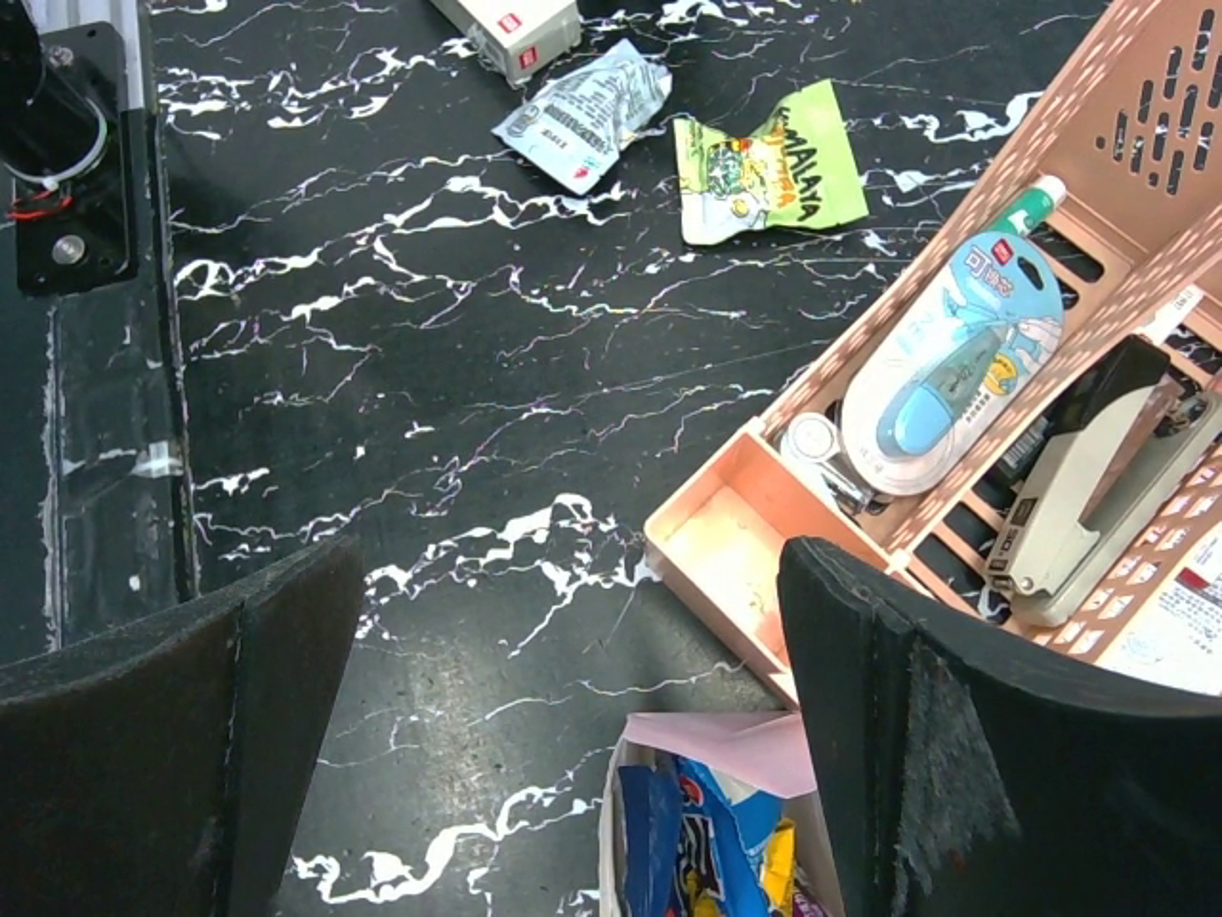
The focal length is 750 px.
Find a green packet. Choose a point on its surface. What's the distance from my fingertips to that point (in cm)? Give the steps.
Where the fingertips would meet: pixel (571, 550), depth ≈ 14.9 cm
Green packet: pixel (791, 172), depth ≈ 43.3 cm
Forward = object depth - fingertip depth = 43.3 - 14.9 = 28.4 cm
Right of the fingertips ≈ 11.2 cm
Down from the fingertips ≈ -18.6 cm
Distance = √(forward² + right² + down²) = √(28.4² + 11.2² + (-18.6)²) = 35.7 cm
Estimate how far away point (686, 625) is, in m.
0.383
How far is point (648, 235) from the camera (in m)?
0.444
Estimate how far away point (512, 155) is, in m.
0.464
